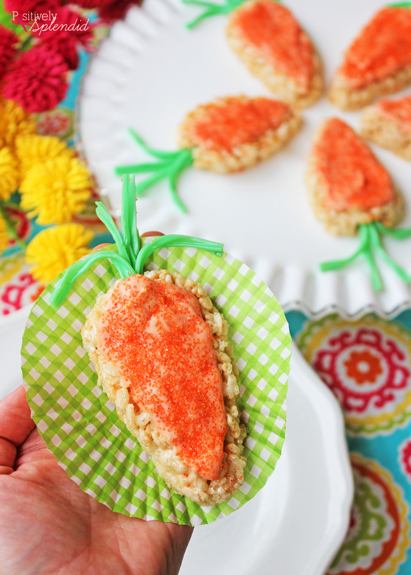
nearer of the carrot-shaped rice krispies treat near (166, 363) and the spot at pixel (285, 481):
carrot-shaped rice krispies treat near (166, 363)
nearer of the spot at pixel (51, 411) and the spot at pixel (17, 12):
spot at pixel (51, 411)
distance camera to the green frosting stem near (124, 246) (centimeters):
24.6
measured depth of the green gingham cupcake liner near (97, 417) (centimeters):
25.1
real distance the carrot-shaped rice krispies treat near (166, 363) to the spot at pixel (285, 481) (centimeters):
10.2
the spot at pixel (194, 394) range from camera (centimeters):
24.0
